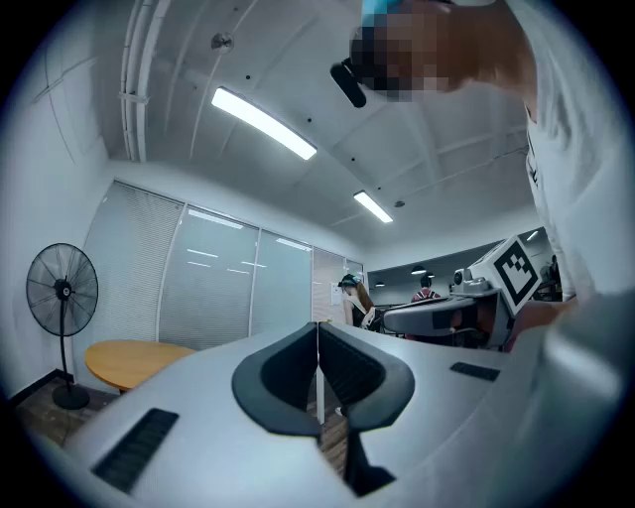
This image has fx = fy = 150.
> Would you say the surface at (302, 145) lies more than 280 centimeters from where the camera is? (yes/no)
no
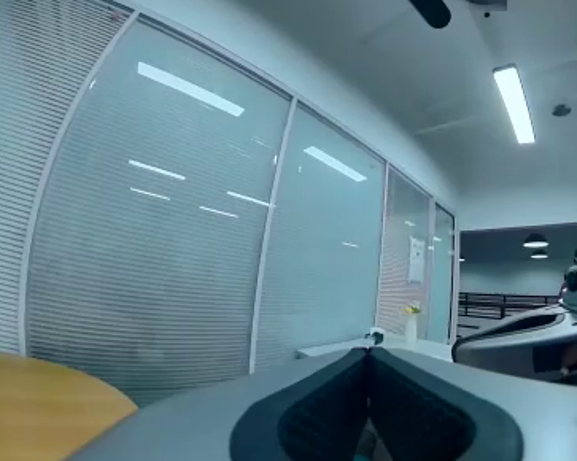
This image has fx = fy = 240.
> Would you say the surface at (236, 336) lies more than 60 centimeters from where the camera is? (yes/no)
yes
